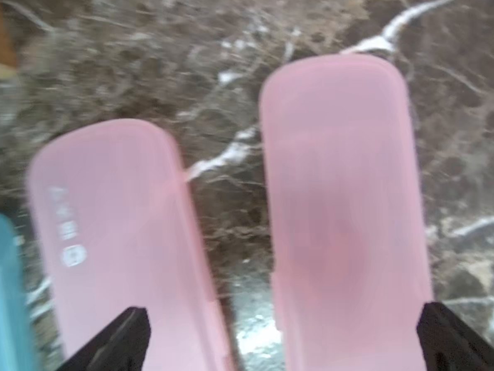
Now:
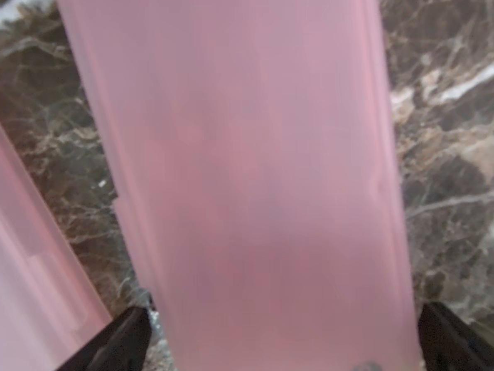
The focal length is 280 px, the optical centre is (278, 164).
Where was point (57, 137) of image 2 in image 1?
[226, 230]
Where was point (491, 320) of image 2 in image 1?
out of view
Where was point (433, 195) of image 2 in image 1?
[451, 294]
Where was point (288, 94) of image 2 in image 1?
[363, 221]
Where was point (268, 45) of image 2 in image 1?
[354, 193]
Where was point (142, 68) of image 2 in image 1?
[282, 197]
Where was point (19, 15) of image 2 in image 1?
[222, 163]
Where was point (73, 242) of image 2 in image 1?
[220, 297]
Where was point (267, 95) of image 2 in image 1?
[351, 220]
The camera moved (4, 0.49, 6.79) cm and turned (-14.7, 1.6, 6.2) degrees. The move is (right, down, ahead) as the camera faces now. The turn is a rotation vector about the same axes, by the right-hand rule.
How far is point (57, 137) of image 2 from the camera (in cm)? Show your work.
In image 1: (226, 230)
Lens distortion: small
Corrected for the turn = (226, 230) rotated by (14.7, -1.6, -6.2) degrees = (223, 163)
Disparity in x = 223 - 57 = 166 px
Pixels from centre = 223 - 278 = -55 px
Depth = (focal length · move right - pixels from centre · move ahead) / disparity = (280 · 4 - (-55) · 6.79) / 166 = (1120 - (-373.45)) / 166 = 1493.45 / 166 = 9.0 cm
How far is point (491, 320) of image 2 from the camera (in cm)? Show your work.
In image 1: out of view, so can't triangulate
Depth by eye ≈ 10.7 cm
